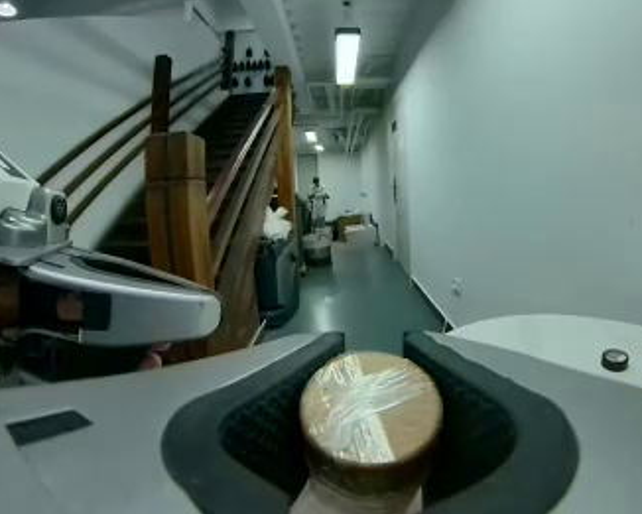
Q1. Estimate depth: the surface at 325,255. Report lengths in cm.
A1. 476.9 cm, roughly.

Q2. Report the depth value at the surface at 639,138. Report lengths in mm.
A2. Close to 414 mm.

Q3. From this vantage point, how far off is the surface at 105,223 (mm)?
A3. 2526 mm or so.

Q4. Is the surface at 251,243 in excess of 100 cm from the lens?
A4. yes

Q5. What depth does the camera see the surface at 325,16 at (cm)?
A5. Looks like 219.3 cm.

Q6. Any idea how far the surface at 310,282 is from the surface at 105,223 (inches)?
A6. My estimate is 94.0 in.

